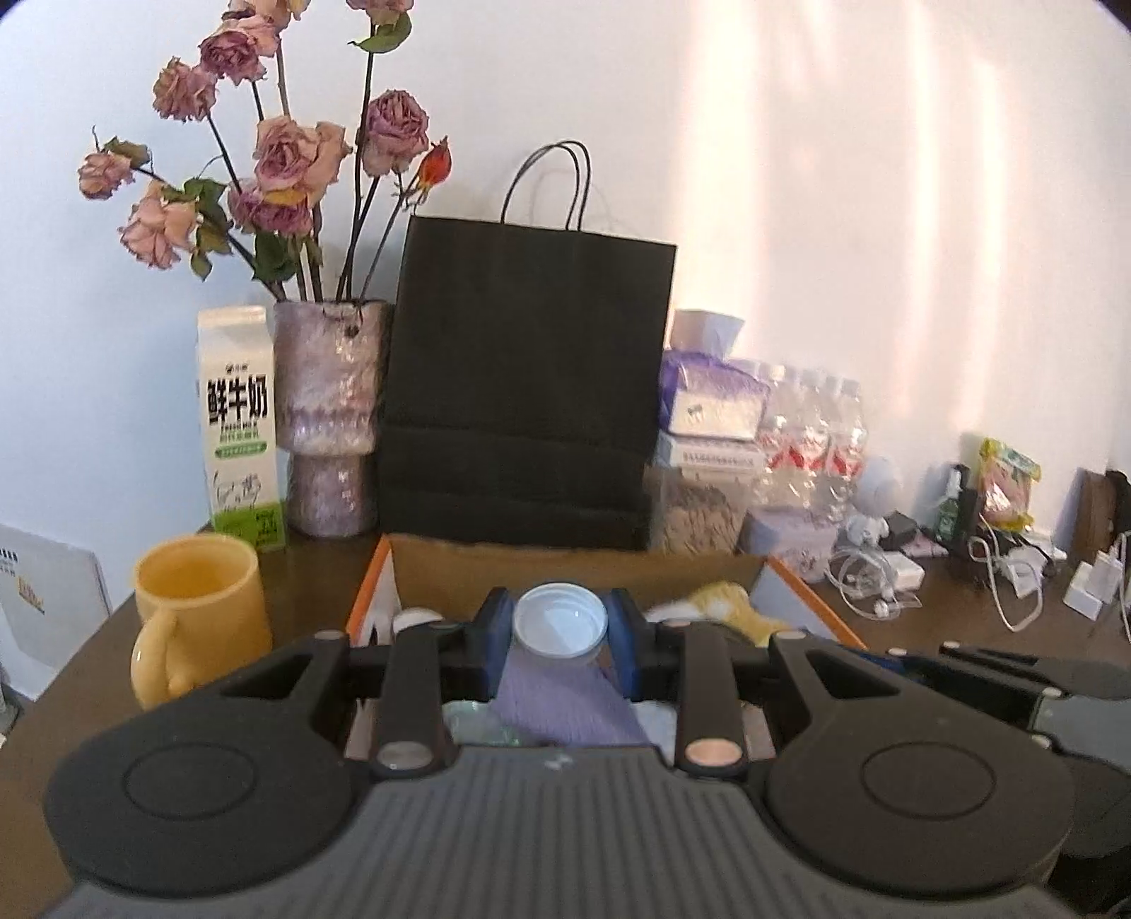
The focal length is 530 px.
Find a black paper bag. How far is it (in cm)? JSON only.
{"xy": [527, 396], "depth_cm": 48.9}
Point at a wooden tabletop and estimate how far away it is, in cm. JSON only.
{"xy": [319, 580], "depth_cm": 43.8}
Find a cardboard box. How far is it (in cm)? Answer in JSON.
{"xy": [715, 566], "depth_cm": 43.6}
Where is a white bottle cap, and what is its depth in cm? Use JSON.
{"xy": [560, 626], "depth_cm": 13.8}
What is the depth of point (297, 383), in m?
0.450
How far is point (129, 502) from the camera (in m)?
0.590
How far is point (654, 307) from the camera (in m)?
0.462
